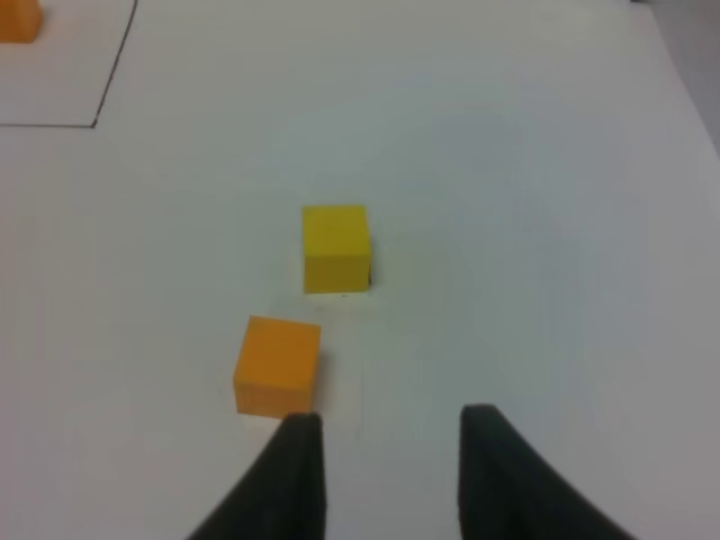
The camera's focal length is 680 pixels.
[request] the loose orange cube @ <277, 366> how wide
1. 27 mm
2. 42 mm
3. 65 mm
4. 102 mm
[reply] 2.
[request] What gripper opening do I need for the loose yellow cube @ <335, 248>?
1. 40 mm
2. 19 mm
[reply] 1.
